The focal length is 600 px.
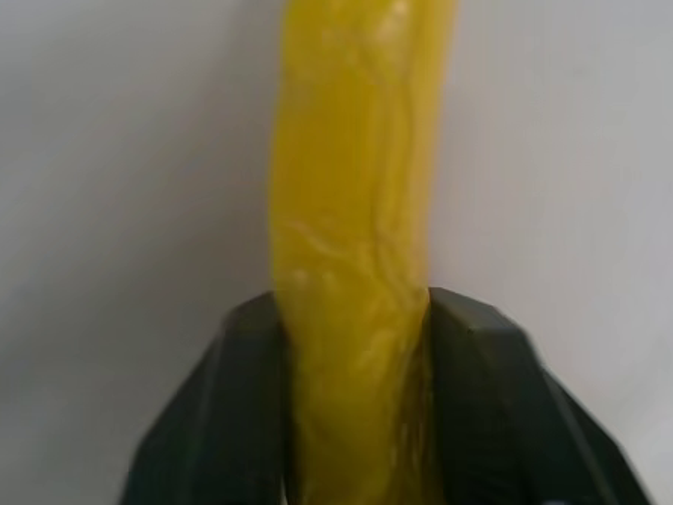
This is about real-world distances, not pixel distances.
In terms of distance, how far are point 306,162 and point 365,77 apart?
0.012 m

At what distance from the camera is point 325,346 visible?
74 mm

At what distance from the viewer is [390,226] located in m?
0.074

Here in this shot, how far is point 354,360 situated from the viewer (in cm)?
7.4

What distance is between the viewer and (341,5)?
0.225 ft

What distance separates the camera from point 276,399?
0.212ft

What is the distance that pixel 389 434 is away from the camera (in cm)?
7.5

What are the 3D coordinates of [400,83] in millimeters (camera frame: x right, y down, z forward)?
(7, -20, 71)

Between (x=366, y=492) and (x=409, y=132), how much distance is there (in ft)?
0.149

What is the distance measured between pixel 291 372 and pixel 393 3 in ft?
0.151

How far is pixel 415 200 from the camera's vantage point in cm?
7.8

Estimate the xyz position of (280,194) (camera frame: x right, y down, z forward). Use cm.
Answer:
(-0.7, -0.7, 7.6)

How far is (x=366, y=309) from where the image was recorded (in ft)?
0.243

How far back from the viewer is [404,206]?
7.5cm

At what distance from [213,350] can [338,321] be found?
0.61 inches

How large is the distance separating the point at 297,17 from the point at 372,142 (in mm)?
17

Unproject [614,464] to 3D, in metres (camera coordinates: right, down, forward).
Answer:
(0.029, 0.022, 0.064)
